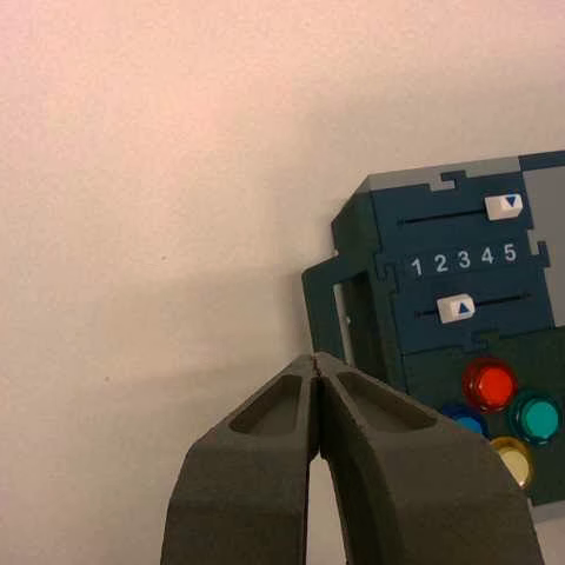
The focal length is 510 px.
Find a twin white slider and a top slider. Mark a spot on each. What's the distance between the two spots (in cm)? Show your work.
Twin white slider: pixel (457, 308), depth ≈ 28.7 cm
Top slider: pixel (505, 206), depth ≈ 29.7 cm
Difference in the image plane ≈ 6.8 cm
Depth difference = 29.7 - 28.7 = 1.0 cm
Straight-line distance = sqrt(difference in the image plane^2 + depth difference^2) = sqrt(6.8^2 + 1.0^2) = 6.9 cm
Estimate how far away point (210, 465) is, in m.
0.079
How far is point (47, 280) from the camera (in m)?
0.361
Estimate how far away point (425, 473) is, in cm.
7.6
